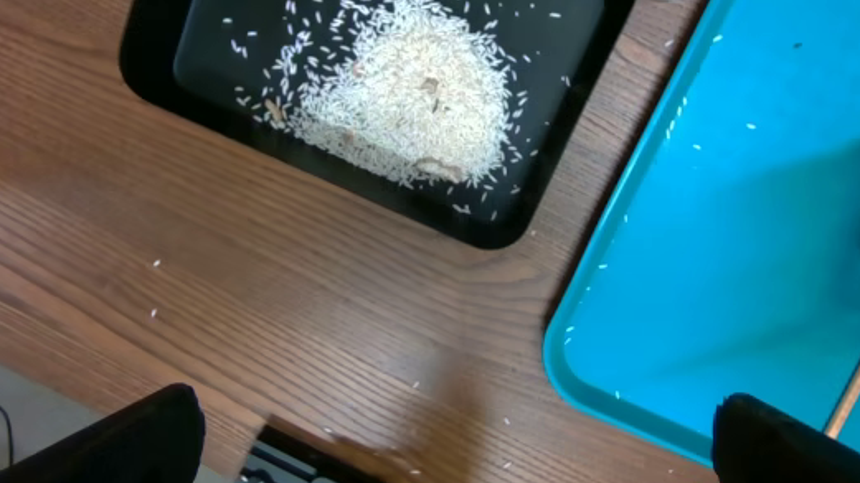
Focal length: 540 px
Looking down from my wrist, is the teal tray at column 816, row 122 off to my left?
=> No
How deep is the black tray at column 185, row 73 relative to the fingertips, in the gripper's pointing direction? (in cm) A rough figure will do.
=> 29 cm
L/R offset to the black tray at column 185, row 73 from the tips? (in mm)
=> Left: 184 mm
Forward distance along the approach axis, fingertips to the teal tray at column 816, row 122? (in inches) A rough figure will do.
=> 10 in
